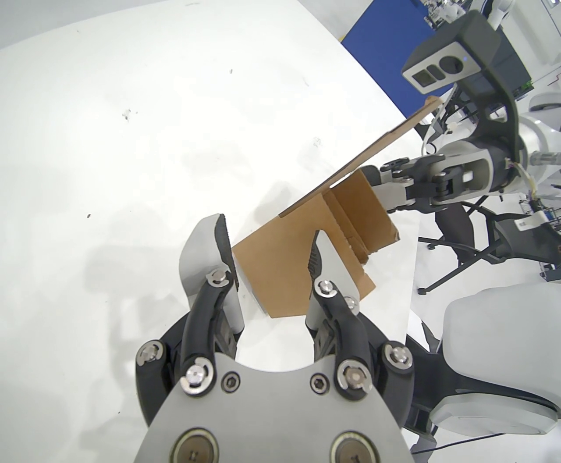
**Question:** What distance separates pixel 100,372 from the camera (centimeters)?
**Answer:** 13.9 centimeters

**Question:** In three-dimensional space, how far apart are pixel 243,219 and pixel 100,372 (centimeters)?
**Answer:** 17.4 centimeters

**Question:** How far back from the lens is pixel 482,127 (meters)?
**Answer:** 0.187 meters

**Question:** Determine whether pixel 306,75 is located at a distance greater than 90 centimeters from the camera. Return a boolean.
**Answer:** False

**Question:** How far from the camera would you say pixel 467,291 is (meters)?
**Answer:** 2.014 meters

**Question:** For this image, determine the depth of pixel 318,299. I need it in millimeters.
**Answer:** 86 millimeters

